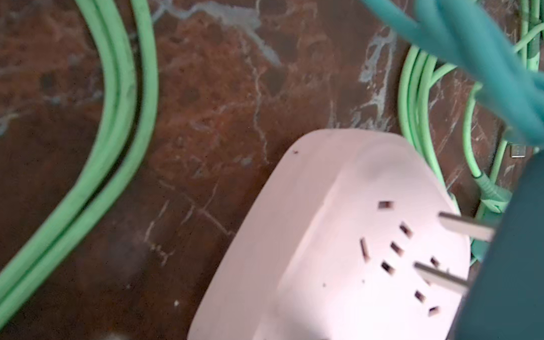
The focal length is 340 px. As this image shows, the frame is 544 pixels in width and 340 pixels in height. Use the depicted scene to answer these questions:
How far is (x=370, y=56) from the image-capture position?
0.437 ft

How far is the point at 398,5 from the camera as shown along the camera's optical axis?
0.139 metres

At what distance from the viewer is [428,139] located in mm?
148

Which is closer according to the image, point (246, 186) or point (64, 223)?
point (64, 223)

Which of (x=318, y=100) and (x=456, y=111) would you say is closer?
(x=318, y=100)

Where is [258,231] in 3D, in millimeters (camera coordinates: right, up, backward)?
(-4, -16, -93)

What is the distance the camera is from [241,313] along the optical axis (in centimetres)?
8.4

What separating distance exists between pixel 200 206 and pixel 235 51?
4.3 centimetres

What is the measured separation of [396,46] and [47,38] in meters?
0.122

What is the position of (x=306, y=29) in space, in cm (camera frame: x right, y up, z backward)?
(1.1, 4.3, -11.3)

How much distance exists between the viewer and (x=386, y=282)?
105 mm

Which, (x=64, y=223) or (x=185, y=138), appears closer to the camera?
(x=64, y=223)

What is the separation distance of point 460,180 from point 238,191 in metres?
0.142

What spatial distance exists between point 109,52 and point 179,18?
0.069ft

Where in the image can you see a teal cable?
(456, 24)

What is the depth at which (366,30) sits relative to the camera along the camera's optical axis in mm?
130

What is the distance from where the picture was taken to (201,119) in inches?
3.73

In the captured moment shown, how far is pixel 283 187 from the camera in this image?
0.319ft
